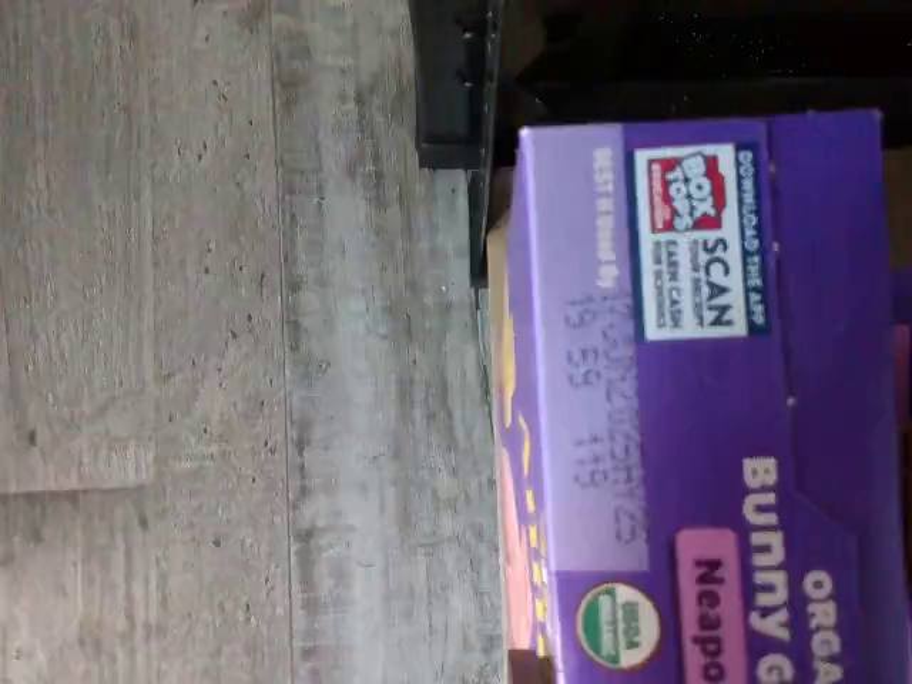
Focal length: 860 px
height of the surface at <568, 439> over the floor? 0.274 m
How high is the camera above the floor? 0.381 m
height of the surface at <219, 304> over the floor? 0.000 m
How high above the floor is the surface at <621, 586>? 0.275 m
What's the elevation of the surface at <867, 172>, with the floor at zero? 0.277 m
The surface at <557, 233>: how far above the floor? 0.274 m
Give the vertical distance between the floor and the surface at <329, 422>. 0.000 m
